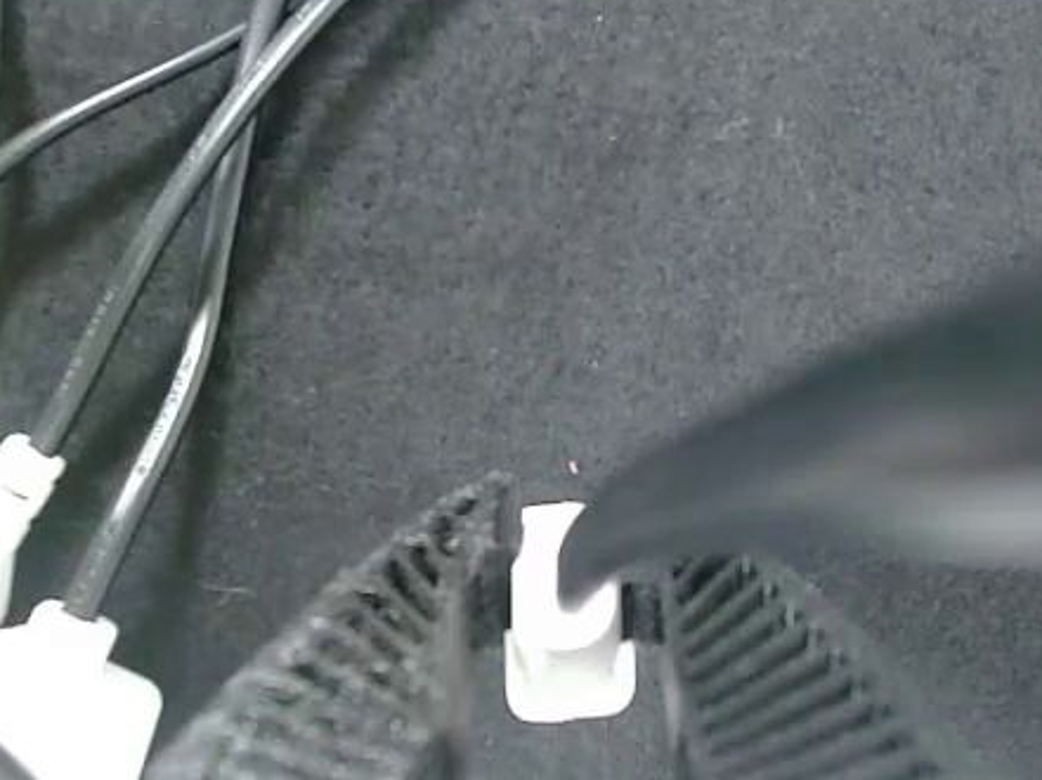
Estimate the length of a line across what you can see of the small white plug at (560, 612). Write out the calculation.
Physical span ≈ 1.2 cm
Opposite edges: (511, 612), (620, 612)
Apparent span = 620 - 511 = 109 px
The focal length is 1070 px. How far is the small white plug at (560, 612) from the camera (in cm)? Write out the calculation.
Depth = focal length × physical span / apparent span = 1070 × 1.2 / 109 = 11.8 cm
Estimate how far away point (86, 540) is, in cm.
16.9
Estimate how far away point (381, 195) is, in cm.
17.1
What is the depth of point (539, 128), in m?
0.170
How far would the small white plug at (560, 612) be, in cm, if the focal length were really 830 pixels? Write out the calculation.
Depth = focal length × physical span / apparent span = 830 × 1.2 / 109 = 9.1 cm
